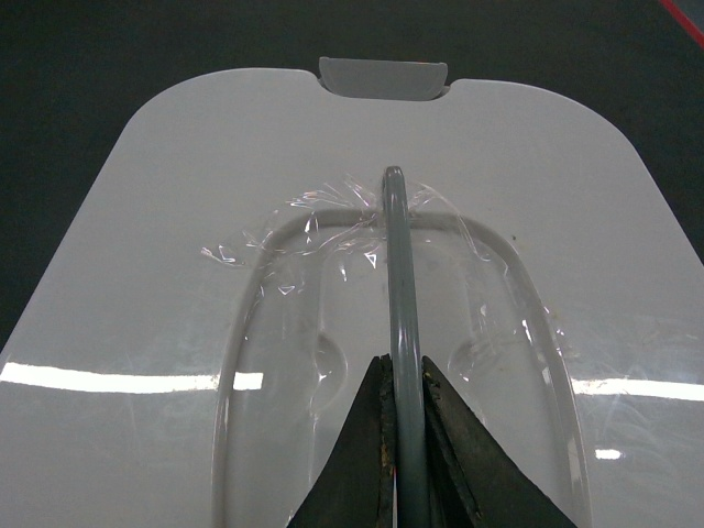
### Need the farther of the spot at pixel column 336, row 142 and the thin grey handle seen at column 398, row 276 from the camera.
The spot at pixel column 336, row 142

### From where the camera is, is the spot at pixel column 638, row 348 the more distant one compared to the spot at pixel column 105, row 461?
Yes

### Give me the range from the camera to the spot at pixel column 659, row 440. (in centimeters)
~11.7 cm

